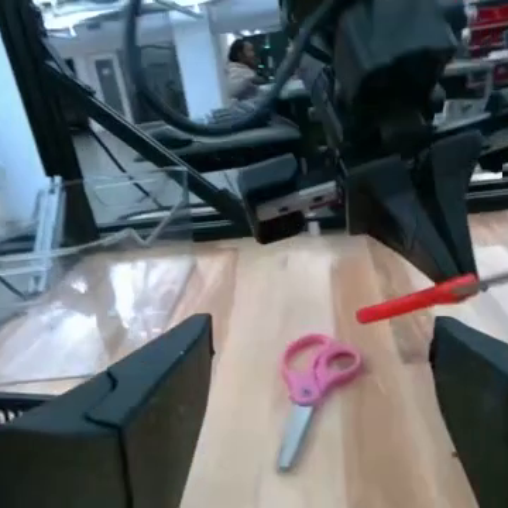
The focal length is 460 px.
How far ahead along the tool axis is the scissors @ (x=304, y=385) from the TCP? 0.153 metres
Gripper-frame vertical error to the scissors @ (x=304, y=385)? down: 0.128 metres
